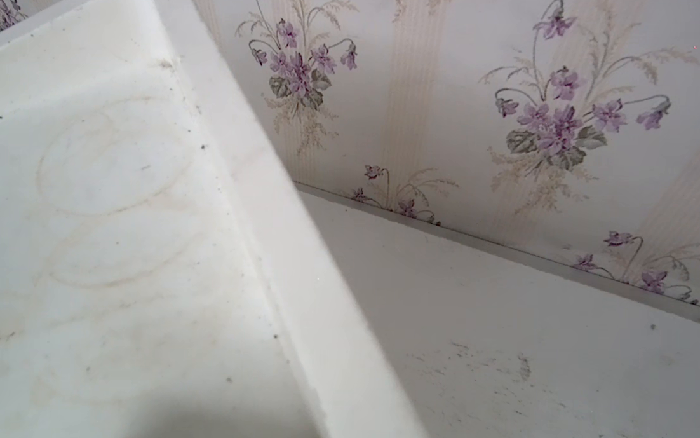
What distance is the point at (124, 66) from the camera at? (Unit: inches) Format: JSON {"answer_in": 6.8}
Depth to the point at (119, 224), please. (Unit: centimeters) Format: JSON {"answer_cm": 13.0}
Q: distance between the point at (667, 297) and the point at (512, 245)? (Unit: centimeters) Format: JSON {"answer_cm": 12.6}
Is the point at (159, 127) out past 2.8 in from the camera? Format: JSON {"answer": true}
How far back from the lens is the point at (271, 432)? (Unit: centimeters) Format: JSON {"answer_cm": 9.4}
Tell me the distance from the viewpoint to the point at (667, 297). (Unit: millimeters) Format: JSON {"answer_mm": 399}
